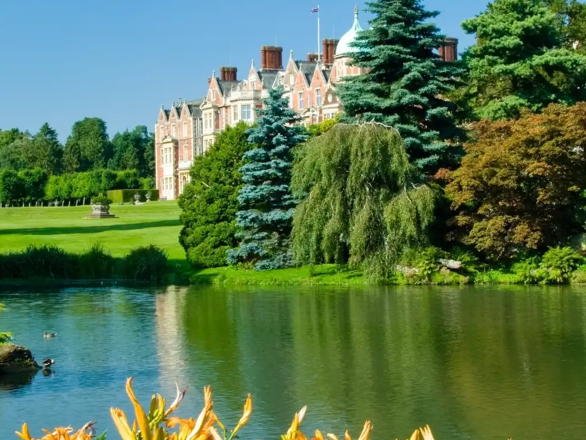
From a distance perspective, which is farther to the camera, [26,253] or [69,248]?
[69,248]

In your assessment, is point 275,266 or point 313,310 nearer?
point 313,310

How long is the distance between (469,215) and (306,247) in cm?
423

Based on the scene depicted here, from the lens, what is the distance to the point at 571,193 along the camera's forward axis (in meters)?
25.3

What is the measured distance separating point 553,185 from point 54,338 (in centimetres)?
1430

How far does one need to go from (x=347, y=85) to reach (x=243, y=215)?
4.57m

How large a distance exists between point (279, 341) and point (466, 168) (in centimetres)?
1191

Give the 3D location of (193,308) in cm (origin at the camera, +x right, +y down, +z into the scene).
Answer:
(-189, 168, 1920)

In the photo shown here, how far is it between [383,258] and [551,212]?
14.9ft

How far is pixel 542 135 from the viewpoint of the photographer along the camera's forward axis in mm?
24545

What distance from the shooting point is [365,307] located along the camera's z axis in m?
18.9

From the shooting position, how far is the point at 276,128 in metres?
28.4

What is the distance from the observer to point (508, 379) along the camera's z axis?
1062 cm

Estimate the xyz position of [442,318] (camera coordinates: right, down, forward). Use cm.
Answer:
(247, 163, 1653)

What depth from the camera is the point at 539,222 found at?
24.8 metres

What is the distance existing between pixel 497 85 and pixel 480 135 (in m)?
4.06

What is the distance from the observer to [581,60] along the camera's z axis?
2794 cm

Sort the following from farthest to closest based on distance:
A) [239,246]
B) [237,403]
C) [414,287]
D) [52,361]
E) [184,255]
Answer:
[184,255] → [239,246] → [414,287] → [52,361] → [237,403]

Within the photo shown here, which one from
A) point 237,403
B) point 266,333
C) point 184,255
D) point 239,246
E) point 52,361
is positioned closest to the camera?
point 237,403

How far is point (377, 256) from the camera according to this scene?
24.4m

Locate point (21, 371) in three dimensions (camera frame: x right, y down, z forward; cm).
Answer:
(-307, 171, 1145)

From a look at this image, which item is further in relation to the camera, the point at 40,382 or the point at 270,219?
the point at 270,219

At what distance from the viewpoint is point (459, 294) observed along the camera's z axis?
827 inches
